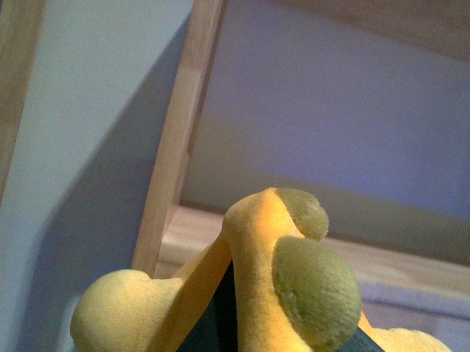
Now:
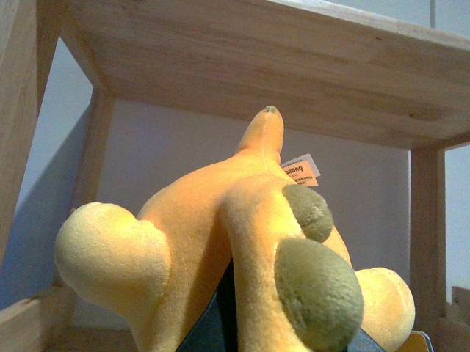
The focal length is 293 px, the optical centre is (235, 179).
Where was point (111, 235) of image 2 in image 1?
moved
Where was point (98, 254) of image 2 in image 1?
moved
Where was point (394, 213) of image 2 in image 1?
out of view
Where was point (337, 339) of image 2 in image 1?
on the gripper
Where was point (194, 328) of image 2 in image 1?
on the gripper
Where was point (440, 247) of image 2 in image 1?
out of view
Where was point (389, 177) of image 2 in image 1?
out of view
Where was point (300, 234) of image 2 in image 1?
on the gripper
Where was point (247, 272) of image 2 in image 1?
on the gripper
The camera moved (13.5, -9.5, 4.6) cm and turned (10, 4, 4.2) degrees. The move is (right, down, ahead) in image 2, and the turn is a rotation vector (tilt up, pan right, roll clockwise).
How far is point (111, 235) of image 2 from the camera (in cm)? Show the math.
Match in image 1: it moved, so can't triangulate
Depth ≈ 11.3 cm
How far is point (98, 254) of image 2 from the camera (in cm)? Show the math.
Match in image 1: it moved, so can't triangulate
Depth ≈ 10.8 cm
